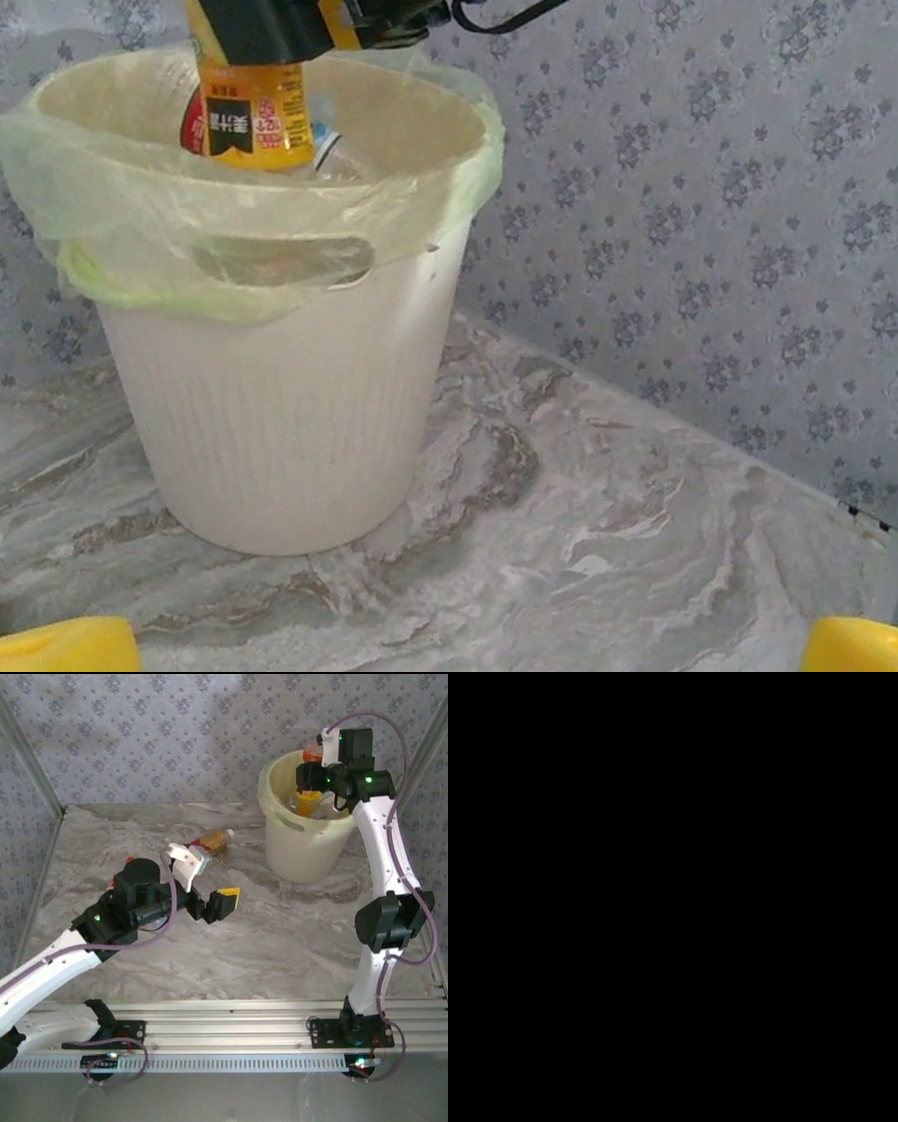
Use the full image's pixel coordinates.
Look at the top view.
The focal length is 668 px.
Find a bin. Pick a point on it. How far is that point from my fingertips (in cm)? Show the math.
Where the fingertips would meet: pixel (468, 655), depth ≈ 9.3 cm
Bin: pixel (283, 388), depth ≈ 38.8 cm
Ahead = object depth - fingertip depth = 38.8 - 9.3 = 29.5 cm
Right of the fingertips ≈ -10.3 cm
Down from the fingertips ≈ -4.5 cm
Straight-line distance = √(ahead² + right² + down²) = √(29.5² + (-10.3)² + (-4.5)²) = 31.6 cm
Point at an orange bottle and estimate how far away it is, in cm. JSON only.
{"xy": [251, 103], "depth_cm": 35.0}
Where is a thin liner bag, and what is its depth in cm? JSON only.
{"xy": [80, 252], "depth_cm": 32.6}
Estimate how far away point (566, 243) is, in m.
0.77
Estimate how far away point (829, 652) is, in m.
0.09
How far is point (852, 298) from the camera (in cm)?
61.6
